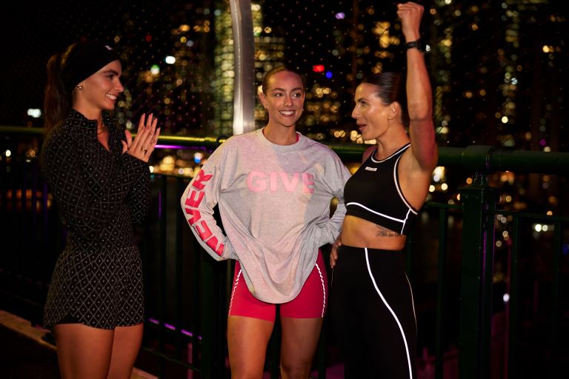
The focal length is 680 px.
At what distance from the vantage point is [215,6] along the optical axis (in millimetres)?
6047

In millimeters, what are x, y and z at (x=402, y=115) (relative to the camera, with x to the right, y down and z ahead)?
(543, -338, 3111)

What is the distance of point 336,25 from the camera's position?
4.58 meters

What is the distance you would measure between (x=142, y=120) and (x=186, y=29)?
2.95m

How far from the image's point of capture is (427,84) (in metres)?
2.63

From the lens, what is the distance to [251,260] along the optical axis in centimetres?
343

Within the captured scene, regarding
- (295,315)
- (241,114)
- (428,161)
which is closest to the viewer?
(428,161)

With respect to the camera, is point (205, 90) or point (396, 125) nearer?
point (396, 125)

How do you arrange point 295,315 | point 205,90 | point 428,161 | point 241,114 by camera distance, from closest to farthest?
point 428,161, point 295,315, point 241,114, point 205,90

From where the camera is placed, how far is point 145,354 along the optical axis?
5793mm

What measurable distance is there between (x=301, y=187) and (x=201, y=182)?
525 millimetres

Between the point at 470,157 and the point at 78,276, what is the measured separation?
190 cm

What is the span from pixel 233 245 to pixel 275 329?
33.1 inches

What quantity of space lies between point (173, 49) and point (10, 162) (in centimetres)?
187

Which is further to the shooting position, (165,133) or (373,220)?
(165,133)

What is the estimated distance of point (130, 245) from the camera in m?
3.30

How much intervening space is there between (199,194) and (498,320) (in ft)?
148

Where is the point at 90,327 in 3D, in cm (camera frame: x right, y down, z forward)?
(-89, 64, 313)

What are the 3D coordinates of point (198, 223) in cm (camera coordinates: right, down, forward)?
(-44, 17, 348)

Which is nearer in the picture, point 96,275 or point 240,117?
point 96,275

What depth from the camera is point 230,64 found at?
523cm

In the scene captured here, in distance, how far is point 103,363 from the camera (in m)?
3.16

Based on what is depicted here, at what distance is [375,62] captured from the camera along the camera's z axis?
15.2ft
